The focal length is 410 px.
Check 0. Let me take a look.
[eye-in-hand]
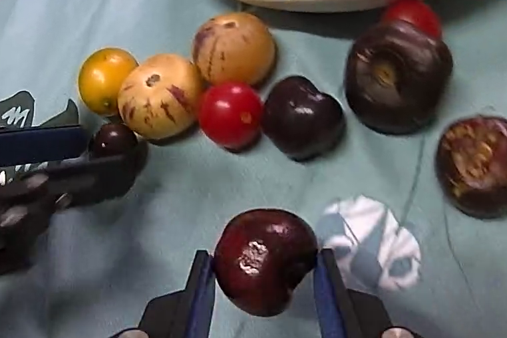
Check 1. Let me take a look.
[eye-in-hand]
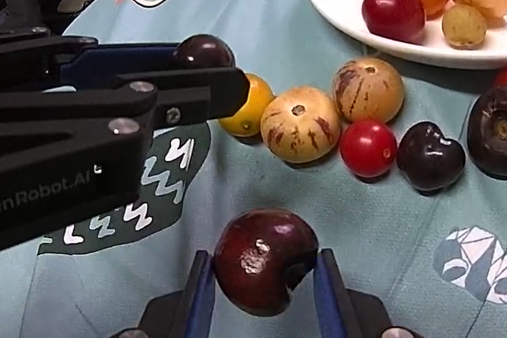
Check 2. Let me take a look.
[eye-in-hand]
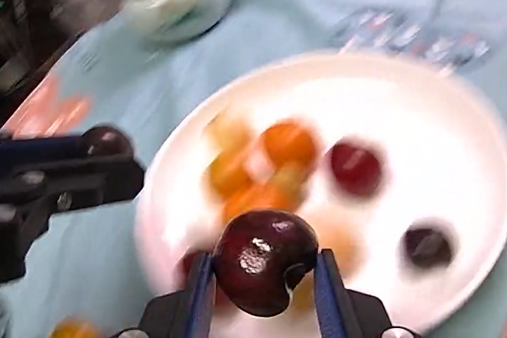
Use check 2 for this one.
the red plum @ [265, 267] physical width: 29 millimetres.
